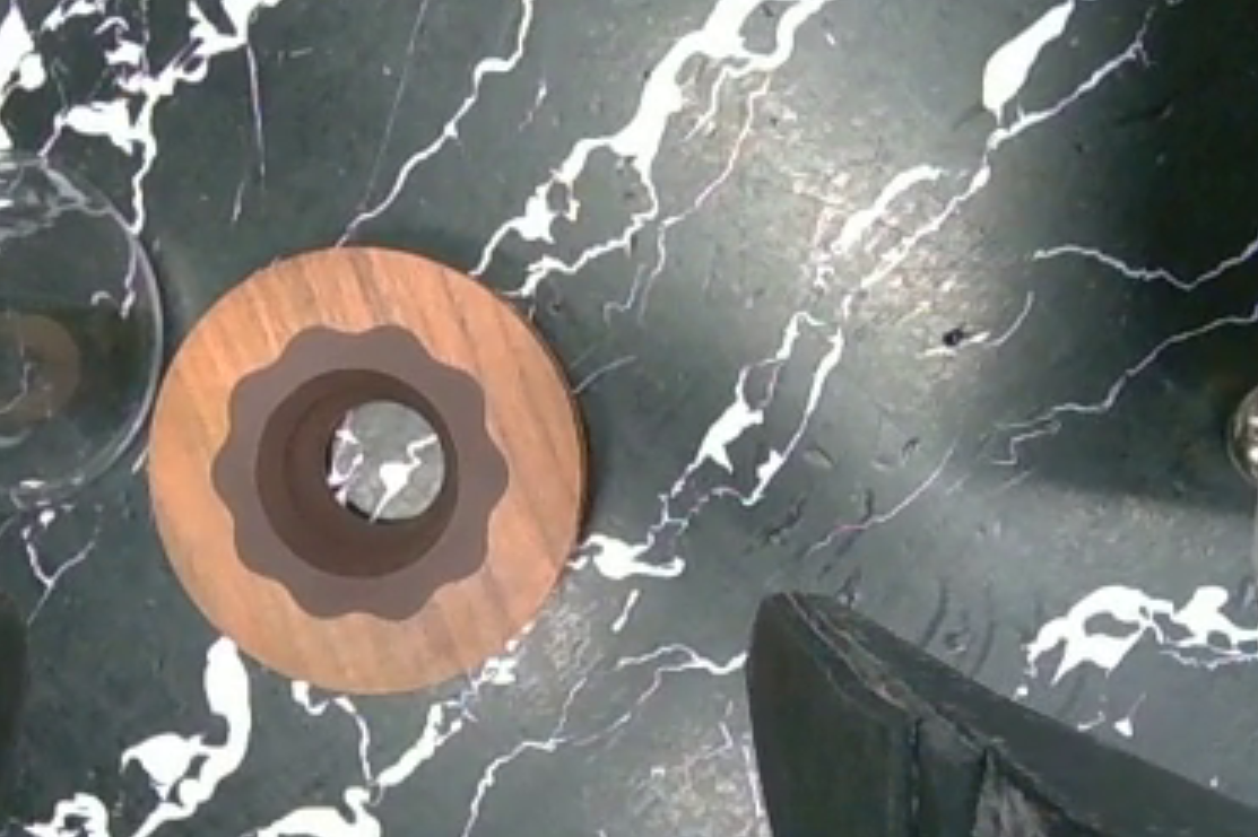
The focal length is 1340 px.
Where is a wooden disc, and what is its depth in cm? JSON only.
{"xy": [344, 289], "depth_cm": 29.3}
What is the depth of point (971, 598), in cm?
29.8
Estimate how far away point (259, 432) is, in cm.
30.0
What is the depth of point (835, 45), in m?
0.291
